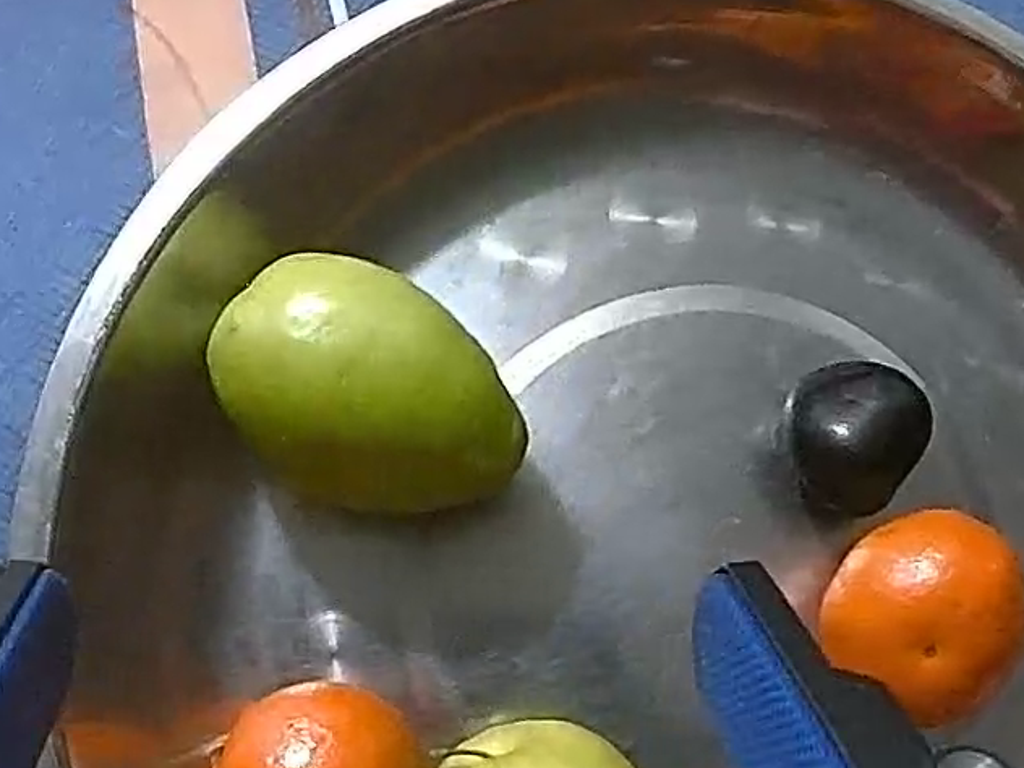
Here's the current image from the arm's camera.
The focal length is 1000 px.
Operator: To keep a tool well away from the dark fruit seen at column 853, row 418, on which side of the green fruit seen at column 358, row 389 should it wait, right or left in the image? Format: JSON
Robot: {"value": "left"}
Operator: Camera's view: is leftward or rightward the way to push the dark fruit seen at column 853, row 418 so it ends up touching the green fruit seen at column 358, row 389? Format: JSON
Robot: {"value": "leftward"}
